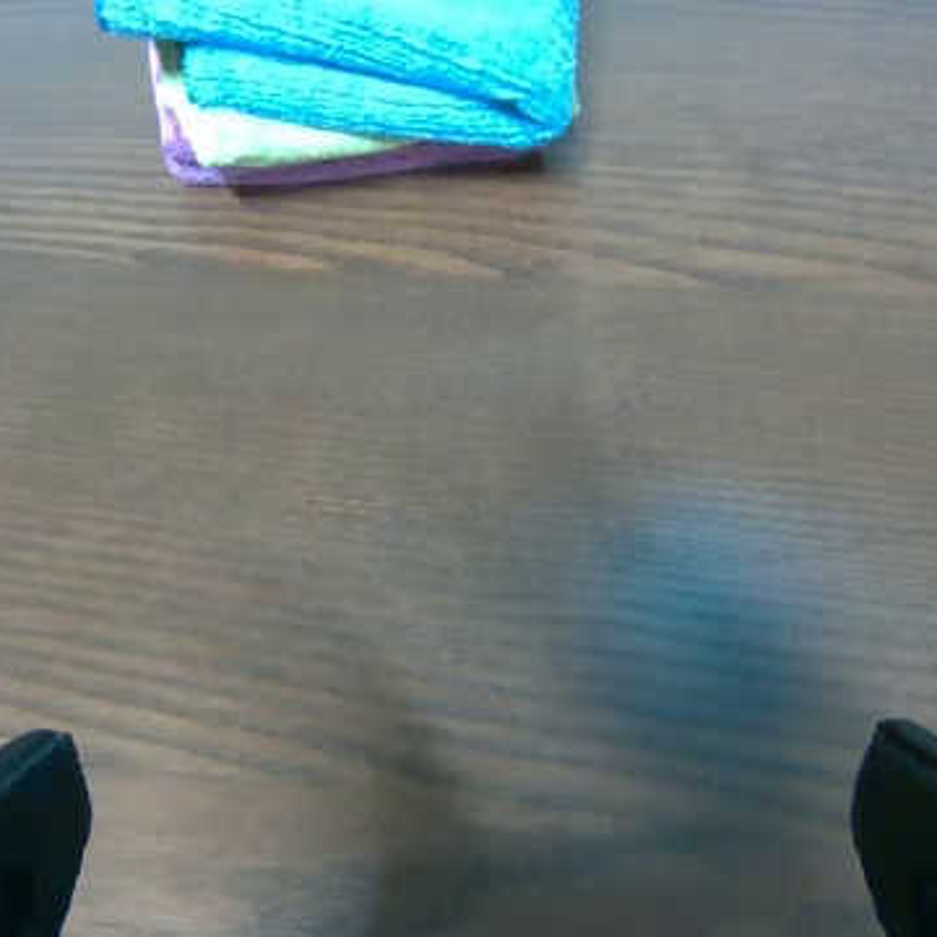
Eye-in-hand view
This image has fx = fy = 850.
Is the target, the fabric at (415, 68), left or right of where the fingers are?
Left
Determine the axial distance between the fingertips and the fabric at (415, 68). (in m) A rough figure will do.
Around 0.24 meters
